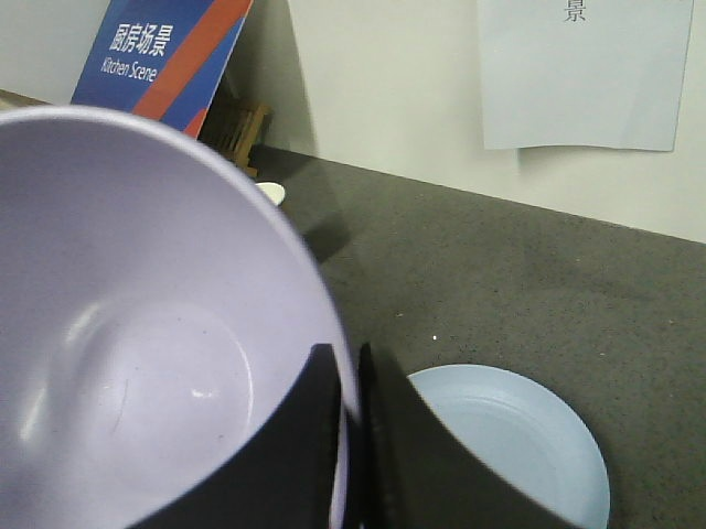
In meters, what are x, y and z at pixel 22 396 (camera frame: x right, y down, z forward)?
(-0.092, 0.042, 0.154)

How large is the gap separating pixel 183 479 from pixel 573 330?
50.0 centimetres

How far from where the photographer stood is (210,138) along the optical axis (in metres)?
1.095

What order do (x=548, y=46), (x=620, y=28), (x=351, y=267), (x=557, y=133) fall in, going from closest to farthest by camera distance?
(x=620, y=28) → (x=548, y=46) → (x=557, y=133) → (x=351, y=267)

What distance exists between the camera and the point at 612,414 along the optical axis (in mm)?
485

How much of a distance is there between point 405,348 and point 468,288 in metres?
0.117

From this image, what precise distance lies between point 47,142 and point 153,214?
0.030 m

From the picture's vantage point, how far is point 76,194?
14.2 cm

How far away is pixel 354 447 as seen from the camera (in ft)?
0.331

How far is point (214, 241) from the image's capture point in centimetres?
14.7

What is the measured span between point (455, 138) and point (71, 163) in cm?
71.2

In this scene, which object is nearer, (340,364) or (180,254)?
(340,364)

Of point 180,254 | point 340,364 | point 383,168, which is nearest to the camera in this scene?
point 340,364

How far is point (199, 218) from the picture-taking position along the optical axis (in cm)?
14.4

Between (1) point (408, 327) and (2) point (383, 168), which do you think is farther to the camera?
(2) point (383, 168)

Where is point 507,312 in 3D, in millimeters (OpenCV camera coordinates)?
(168, 75, 612)

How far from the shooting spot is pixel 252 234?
140 mm

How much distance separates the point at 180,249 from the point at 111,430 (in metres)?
0.055

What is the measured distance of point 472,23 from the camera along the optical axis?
68.2 cm

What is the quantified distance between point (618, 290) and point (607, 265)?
0.045m

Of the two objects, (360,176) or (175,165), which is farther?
(360,176)

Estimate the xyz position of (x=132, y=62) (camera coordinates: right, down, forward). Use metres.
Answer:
(-0.403, -0.331, 1.014)

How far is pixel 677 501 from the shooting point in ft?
1.359
